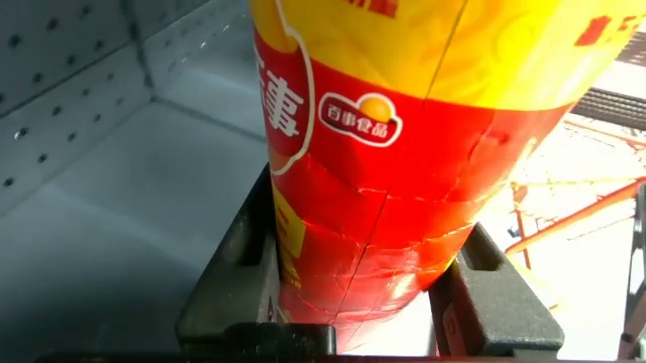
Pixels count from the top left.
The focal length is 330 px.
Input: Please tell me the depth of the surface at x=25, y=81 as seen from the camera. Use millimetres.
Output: 196
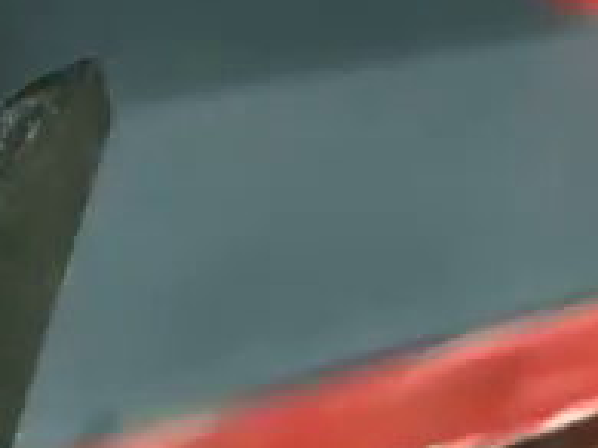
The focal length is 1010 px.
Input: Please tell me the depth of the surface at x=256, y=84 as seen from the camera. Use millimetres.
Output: 387
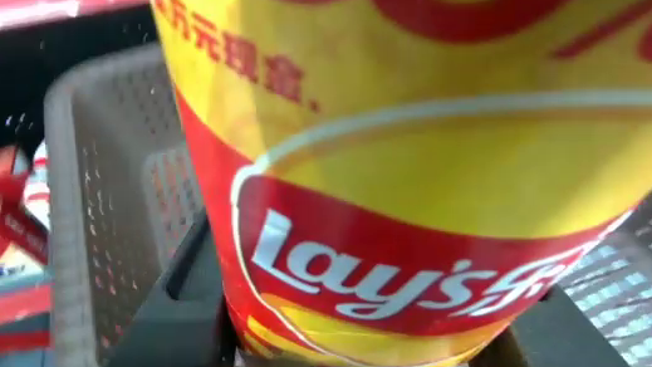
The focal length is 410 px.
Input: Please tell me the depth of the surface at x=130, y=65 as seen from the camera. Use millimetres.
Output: 283
